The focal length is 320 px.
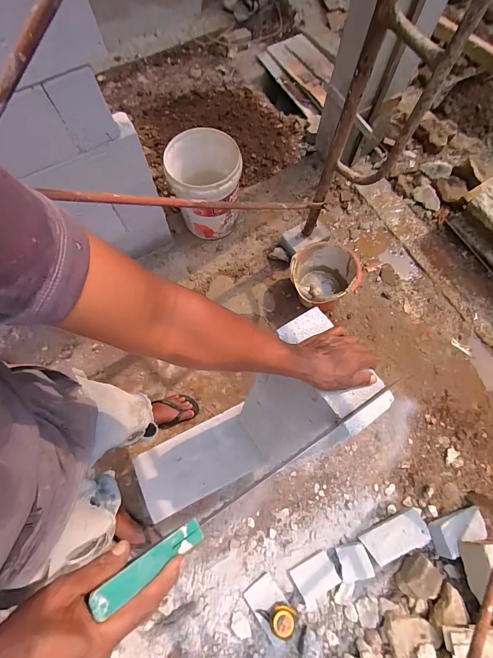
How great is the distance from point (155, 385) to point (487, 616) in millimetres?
1186

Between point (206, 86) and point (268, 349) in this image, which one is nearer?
point (268, 349)

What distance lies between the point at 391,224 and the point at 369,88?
626mm

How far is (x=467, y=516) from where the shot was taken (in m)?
1.157

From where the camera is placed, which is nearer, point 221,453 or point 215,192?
point 221,453

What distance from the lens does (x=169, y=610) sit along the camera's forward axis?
3.522 feet

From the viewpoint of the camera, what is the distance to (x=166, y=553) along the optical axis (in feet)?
1.004

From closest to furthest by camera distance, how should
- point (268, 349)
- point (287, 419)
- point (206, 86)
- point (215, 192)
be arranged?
1. point (268, 349)
2. point (287, 419)
3. point (215, 192)
4. point (206, 86)

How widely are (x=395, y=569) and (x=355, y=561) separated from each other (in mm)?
149

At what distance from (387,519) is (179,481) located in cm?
74.8

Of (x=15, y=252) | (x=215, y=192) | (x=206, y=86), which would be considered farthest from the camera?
(x=206, y=86)

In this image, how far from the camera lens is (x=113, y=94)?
2.220 m

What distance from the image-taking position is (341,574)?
3.465 feet

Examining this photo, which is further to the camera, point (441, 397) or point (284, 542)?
point (441, 397)

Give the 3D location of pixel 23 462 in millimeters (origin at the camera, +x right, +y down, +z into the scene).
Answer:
(-228, 137, 329)

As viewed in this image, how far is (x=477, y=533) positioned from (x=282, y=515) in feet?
2.289

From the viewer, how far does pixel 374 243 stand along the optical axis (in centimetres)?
167.1

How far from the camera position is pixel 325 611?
1.055m

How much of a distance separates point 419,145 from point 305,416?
175.8 centimetres

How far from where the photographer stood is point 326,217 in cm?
170.2

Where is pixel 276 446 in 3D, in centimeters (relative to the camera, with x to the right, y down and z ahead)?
(9.5, 36.7, 100.6)

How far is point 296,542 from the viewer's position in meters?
1.128

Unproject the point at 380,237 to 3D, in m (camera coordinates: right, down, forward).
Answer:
(0.698, -0.478, 1.669)
